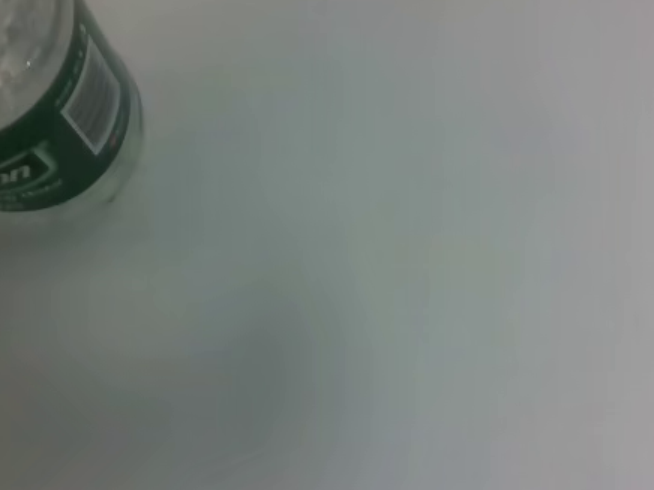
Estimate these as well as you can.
How far back from the lens is the spot at column 624, row 206? (Unit: centimeters) No need to be exact. Tell me briefly.
Answer:
27 cm or so.
Please tell me the depth of the spot at column 431, row 406 as seen from the camera. (Unit: centimeters) No need to be exact. Answer in a sentence.
Answer:
The camera is 25 cm from the spot at column 431, row 406.
In the actual world, the spot at column 624, row 206 is how far from the spot at column 519, row 289? (Unit: centimeters) No need to be exact. Tell me briefly.
Answer:
4 cm
Tell me how far into the scene the spot at column 519, row 289 sits, measured from the camera. (Unit: centimeters) No need to be exact. Tell me briefly.
Answer:
About 26 cm.
depth from camera for the spot at column 473, row 396
(Unit: centimeters) No need to be exact. Answer in a sentence.
Answer:
That's 25 cm.
the depth at the spot at column 41, row 234? (Unit: centimeters) No need to be exact. Tell me briefly.
Answer:
Looks like 27 cm.
If you stretched a string from the spot at column 41, row 234 straight to the spot at column 431, row 406, how long would it be? (Unit: centimeters) No need to be exact. Answer in a sentence.
Answer:
I'd say 13 cm.
Depth to the spot at column 404, row 224, please. (Unit: centimeters) No need to be exact. Answer in a sentence.
Answer:
The depth is 27 cm.
